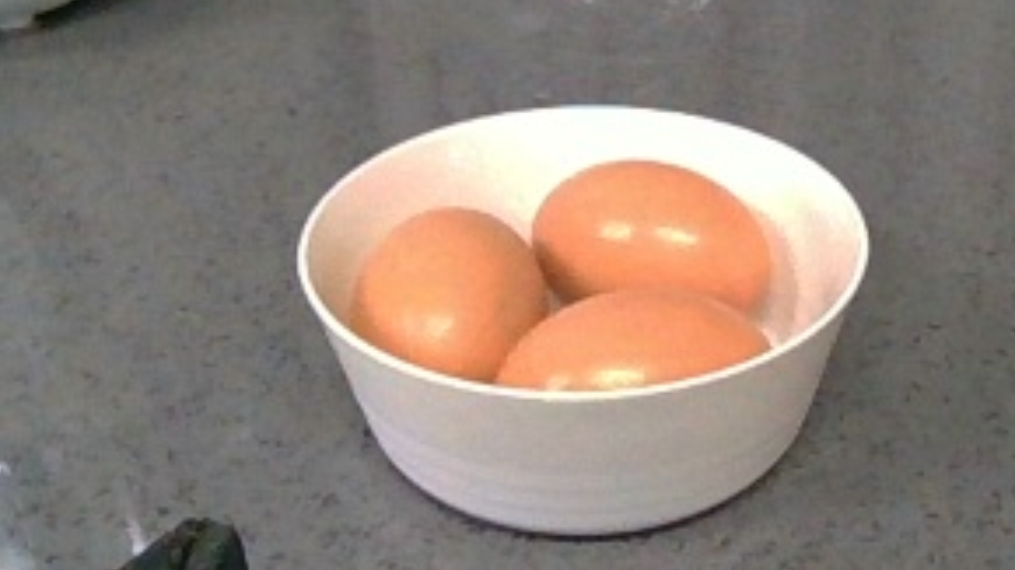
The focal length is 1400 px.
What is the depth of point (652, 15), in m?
0.535
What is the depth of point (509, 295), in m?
0.289
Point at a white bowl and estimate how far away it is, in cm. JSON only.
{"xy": [586, 449], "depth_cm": 25.4}
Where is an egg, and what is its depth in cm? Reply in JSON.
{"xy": [652, 232], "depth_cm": 31.3}
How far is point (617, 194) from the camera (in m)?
0.320
